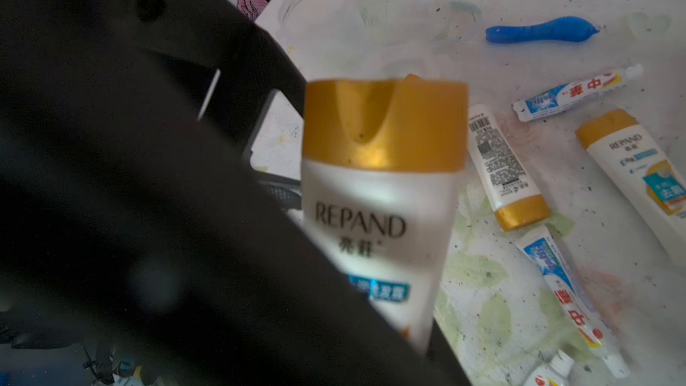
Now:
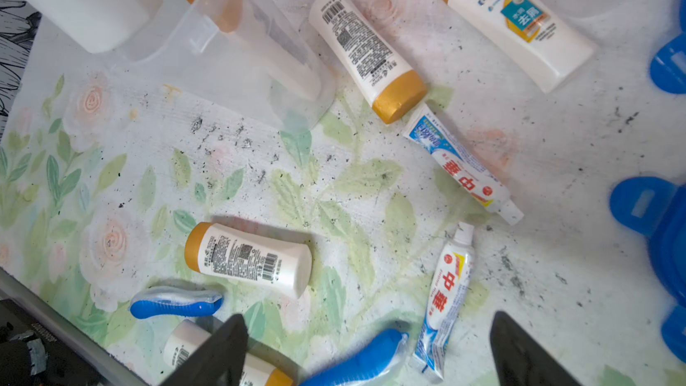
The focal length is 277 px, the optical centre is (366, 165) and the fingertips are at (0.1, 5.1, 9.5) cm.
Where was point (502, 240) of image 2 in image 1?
out of view
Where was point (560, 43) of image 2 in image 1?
out of view
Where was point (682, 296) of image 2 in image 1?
out of view
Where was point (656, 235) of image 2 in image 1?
out of view
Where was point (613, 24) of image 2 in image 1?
out of view
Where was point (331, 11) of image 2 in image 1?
[478, 123]
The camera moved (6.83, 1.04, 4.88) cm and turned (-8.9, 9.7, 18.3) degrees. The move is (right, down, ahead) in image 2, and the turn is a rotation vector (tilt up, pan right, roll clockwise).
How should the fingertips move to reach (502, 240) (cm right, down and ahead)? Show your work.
In image 1: out of view, so can't triangulate
Depth ~ 19.6 cm
Right of the camera ~ 9.6 cm
Down from the camera ~ 4.9 cm
Offset = (right, down, depth) - fingertips = (9.6, 4.9, 19.6) - (0.1, 5.1, 9.5) = (9.5, -0.2, 10.1) cm
If I closed now, would that point be between the fingertips? no
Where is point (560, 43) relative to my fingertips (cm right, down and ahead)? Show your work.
In image 1: out of view, so can't triangulate
Depth ~ 17.4 cm
Right of the camera ~ 12.2 cm
Down from the camera ~ -7.2 cm
Offset = (right, down, depth) - fingertips = (12.2, -7.2, 17.4) - (0.1, 5.1, 9.5) = (12.1, -12.3, 7.9) cm
If I closed now, would that point be between the fingertips? no
